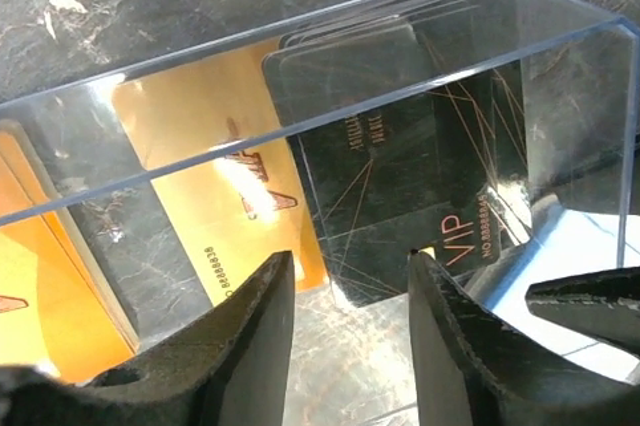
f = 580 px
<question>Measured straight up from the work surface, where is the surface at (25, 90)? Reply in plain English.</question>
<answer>Its height is 0.0 cm.</answer>
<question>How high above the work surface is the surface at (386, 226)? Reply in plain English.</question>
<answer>Its height is 2.4 cm.</answer>
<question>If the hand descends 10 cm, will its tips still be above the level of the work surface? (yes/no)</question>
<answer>no</answer>
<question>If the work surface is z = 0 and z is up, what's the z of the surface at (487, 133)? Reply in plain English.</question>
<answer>It's 2.7 cm up.</answer>
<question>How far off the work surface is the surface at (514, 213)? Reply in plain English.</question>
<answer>Its height is 2.6 cm.</answer>
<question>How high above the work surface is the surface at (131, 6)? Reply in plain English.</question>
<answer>It's 0.0 cm up.</answer>
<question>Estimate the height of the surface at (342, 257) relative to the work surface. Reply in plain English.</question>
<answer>It's 2.1 cm up.</answer>
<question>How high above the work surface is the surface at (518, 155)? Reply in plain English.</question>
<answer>It's 2.6 cm up.</answer>
